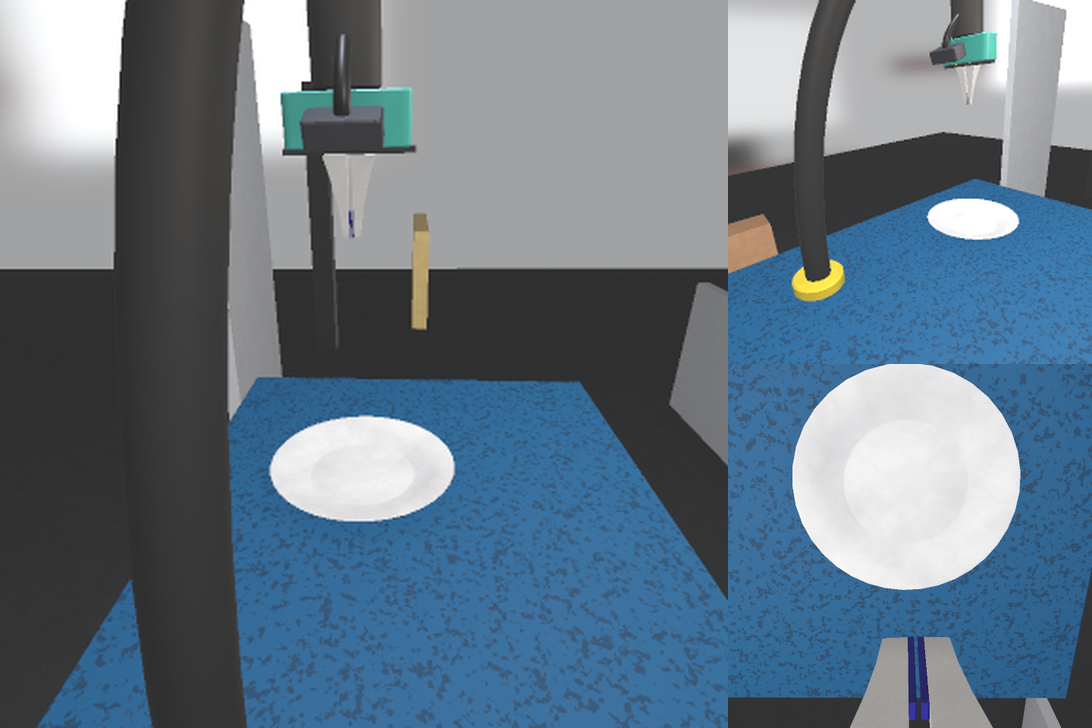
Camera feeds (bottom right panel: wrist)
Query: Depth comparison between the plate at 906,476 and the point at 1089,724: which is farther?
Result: The point at 1089,724 is the farther one.
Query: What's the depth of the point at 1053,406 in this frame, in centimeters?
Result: Roughly 34.7 cm from the viewpoint.
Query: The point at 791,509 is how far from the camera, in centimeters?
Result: It's roughly 38.0 cm from the lens.
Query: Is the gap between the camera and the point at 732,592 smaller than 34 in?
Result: Yes
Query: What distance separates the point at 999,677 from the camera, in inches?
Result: That's 18.1 in.
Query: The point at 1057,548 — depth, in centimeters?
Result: The point at 1057,548 sits about 39.9 cm away.
